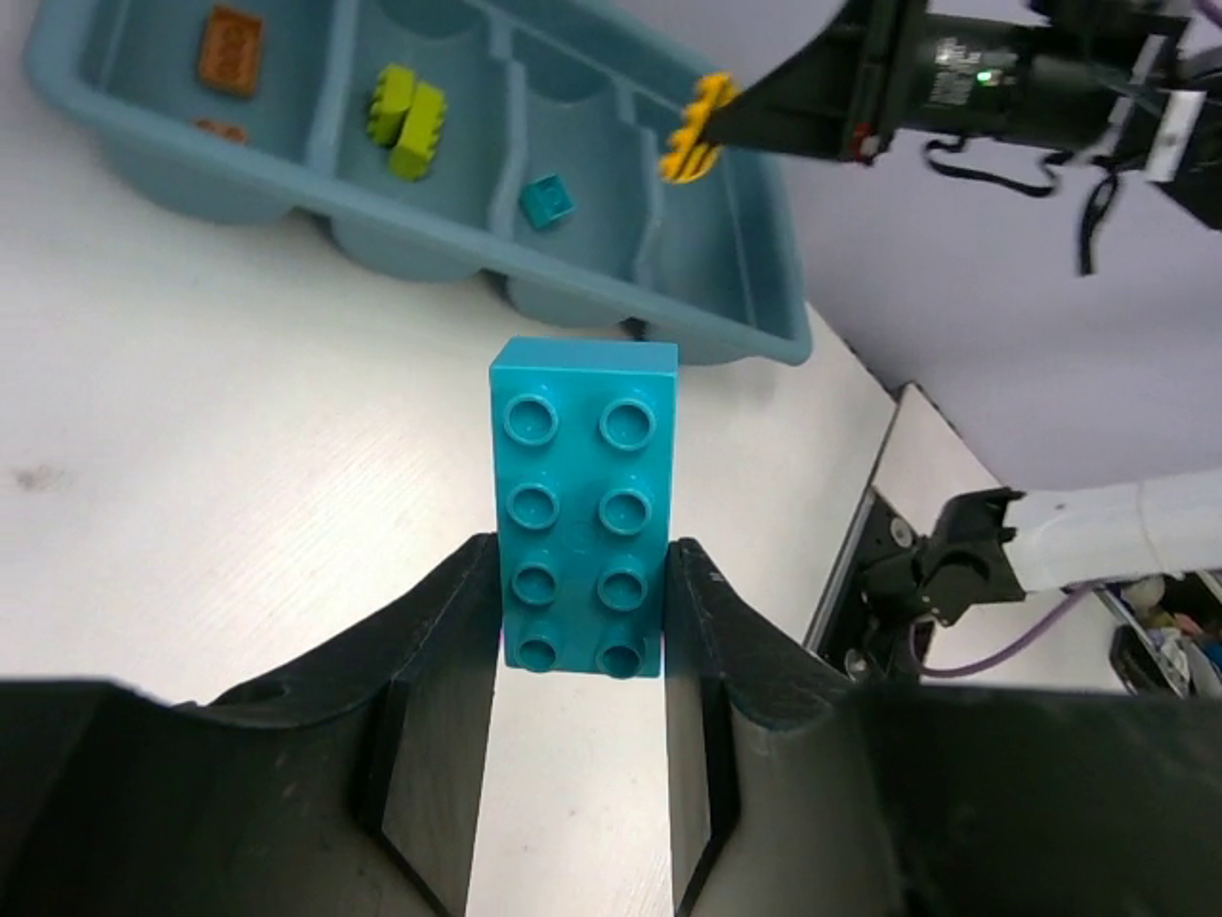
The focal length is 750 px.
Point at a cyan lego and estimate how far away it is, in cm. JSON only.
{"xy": [583, 409], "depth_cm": 11.9}
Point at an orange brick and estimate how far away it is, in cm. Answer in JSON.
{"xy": [231, 48], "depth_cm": 48.0}
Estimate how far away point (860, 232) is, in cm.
77.1
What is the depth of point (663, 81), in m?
0.65
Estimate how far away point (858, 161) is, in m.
0.38
